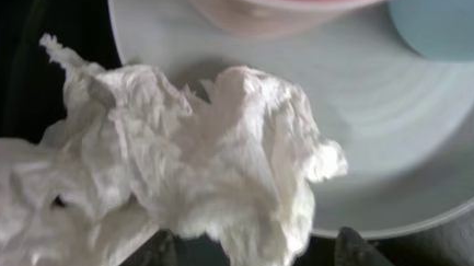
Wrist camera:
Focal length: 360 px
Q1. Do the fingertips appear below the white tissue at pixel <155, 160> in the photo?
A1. Yes.

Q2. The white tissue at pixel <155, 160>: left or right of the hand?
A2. It's left for the white tissue at pixel <155, 160>.

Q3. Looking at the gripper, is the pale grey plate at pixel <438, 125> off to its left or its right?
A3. Right, no doubt.

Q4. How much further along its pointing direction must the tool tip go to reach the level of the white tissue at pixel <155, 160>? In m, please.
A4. Around 0.019m to go.

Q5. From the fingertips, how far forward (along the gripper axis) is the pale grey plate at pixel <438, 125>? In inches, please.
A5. That'd be 2.8in.

